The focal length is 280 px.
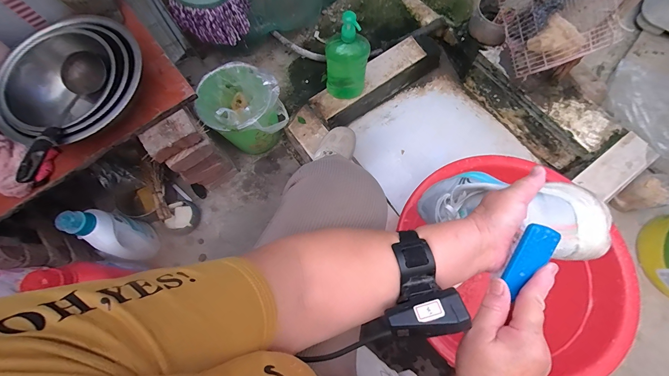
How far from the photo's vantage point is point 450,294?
25.7cm

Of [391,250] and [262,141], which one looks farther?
[262,141]

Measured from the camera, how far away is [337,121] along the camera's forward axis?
92.8cm

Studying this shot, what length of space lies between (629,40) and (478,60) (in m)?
0.592

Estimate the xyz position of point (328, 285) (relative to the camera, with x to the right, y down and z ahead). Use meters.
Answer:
(-0.005, 0.090, 0.259)

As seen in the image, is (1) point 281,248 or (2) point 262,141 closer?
(1) point 281,248

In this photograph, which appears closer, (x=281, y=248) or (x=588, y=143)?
(x=281, y=248)

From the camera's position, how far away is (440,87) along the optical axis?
1.016 meters

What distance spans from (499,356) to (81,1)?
1.032m

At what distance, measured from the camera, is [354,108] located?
0.926 m

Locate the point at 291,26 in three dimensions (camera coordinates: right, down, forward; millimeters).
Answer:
(-159, -601, 1057)

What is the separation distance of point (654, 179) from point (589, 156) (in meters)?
0.189

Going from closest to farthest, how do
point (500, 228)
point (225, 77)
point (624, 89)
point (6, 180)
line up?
point (500, 228), point (6, 180), point (225, 77), point (624, 89)

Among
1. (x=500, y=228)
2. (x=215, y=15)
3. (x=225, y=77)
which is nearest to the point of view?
(x=500, y=228)

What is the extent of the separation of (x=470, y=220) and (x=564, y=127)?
30.10 inches

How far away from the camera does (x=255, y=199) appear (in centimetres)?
89.5

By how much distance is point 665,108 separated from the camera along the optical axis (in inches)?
34.00

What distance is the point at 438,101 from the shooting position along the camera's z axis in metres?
1.002

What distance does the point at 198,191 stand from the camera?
0.855m

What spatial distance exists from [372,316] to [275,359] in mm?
108

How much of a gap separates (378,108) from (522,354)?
0.874 m

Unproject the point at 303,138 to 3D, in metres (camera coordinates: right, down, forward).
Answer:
(-0.092, -0.147, 0.841)

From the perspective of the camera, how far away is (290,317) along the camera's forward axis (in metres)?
0.255
